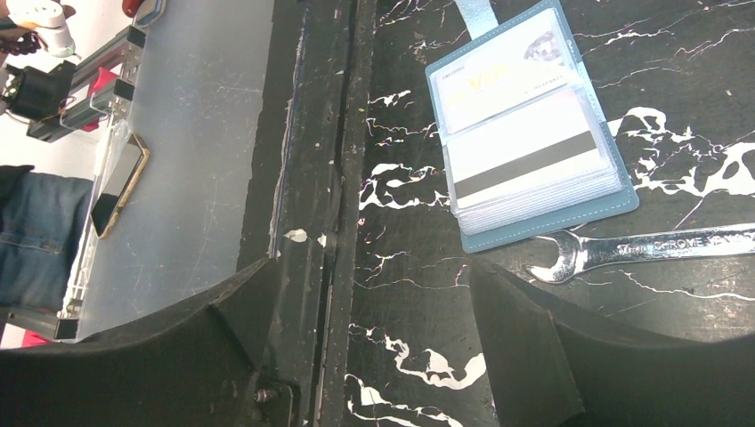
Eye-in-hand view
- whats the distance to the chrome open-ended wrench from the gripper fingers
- Distance from the fingertips to the chrome open-ended wrench: 0.143 m.
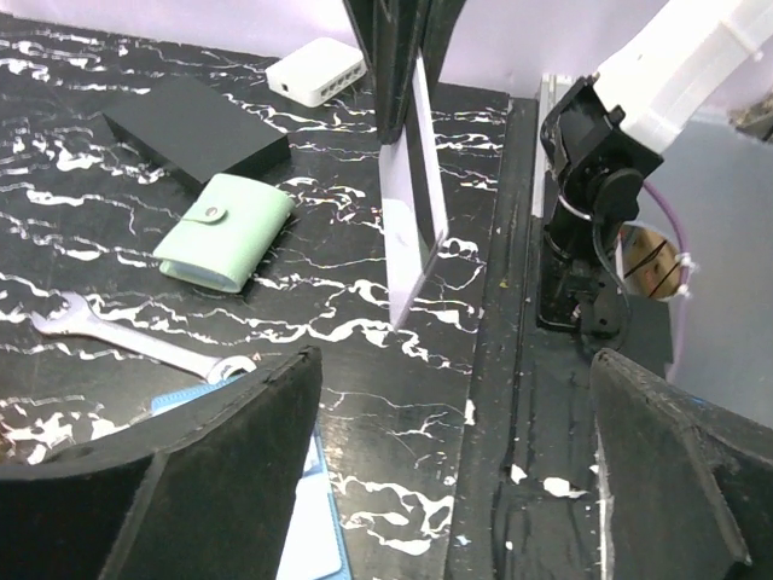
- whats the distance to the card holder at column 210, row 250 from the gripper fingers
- Distance from the fingertips to the card holder at column 210, row 250: 0.336 m.
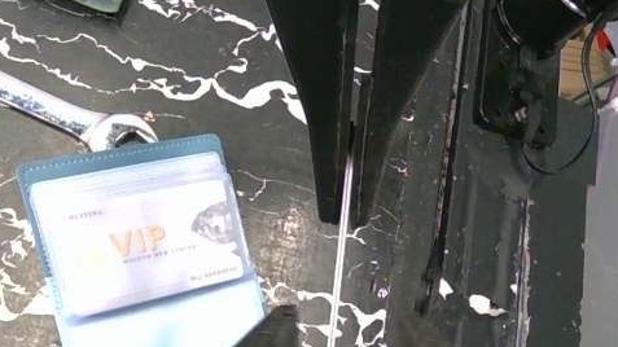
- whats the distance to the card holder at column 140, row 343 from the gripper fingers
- Distance from the fingertips to the card holder at column 140, row 343: 0.173 m.
